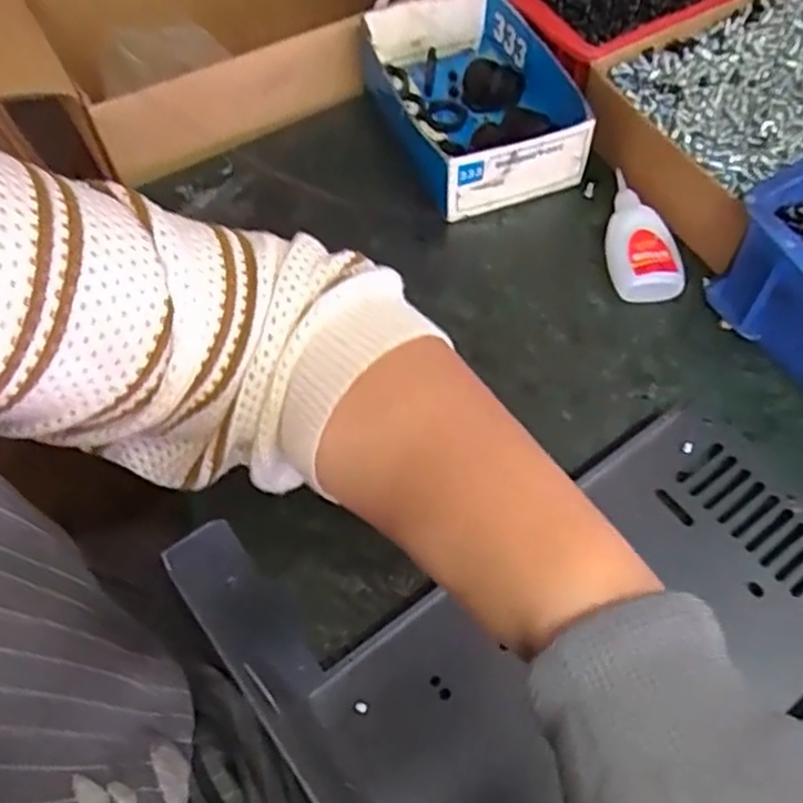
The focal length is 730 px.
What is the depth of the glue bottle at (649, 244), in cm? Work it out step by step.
Endpoints: (619, 170), (652, 303)
True size ≈ 8.8 cm
Size in pixels = √((652 − 619)² + (303 − 170)²) = 137 px
Depth = focal length × true size / size in pixels = 730 × 8.8 / 137 = 46.9 cm
